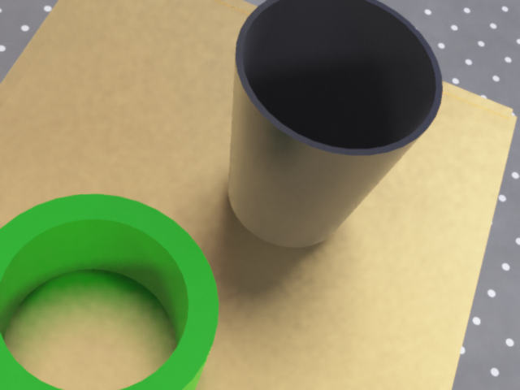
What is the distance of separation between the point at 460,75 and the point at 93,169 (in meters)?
0.952

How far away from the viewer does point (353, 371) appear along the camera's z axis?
16.35 inches

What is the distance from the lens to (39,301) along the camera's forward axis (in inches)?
15.92

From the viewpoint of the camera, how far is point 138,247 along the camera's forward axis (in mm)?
391

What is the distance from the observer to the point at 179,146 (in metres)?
0.462

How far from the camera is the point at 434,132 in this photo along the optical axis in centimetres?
49.9

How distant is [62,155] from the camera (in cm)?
44.6

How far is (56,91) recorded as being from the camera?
0.465 metres

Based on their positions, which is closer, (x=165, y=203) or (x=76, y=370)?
(x=76, y=370)

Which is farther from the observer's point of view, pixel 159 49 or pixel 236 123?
pixel 159 49

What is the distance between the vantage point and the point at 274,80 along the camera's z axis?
427 millimetres

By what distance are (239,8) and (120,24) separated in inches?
2.78

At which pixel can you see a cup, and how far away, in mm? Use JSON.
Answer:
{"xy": [327, 99], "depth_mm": 442}

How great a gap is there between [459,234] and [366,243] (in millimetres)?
52

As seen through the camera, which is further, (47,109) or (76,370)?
(47,109)

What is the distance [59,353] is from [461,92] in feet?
0.896

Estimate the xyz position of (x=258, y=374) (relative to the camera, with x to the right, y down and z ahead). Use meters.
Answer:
(-0.001, 0.082, 0.406)

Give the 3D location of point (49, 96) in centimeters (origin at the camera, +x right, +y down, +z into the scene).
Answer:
(-10.9, -5.1, 46.3)
